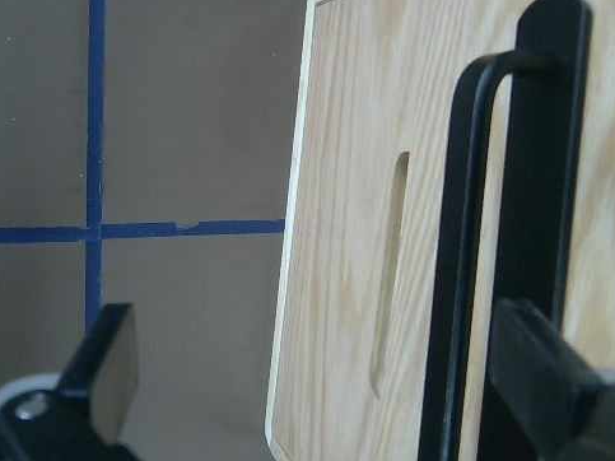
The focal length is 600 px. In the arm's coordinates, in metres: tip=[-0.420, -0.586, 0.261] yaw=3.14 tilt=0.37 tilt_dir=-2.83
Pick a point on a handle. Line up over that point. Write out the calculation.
Handle: at (546, 63)
Going straight down, the gripper lands at: (164, 200)
Offset right in the picture ~ 0.087 m
Offset up in the picture ~ 0.071 m
Picture right, in the arm's axes = (cos(yaw), sin(yaw)) = (cos(3.14), sin(3.14)) = (-1.000, 0.002)
Picture up, in the arm's axes = (-sin(yaw), cos(yaw)) = (-0.002, -1.000)
Move = offset right * picture right + offset up * picture up = 0.087 * (-1.000, 0.002) + 0.071 * (-0.002, -1.000) = (-0.087, -0.071) m
Target = tip + move = (-0.420, -0.586) + (-0.087, -0.071) = (-0.507, -0.657) m
Length of the move = sqrt((-0.087)**2 + (-0.071)**2) = 0.112 m
Lined up before the move (within 0.02 m)? 0.112 >= 0.02, so no
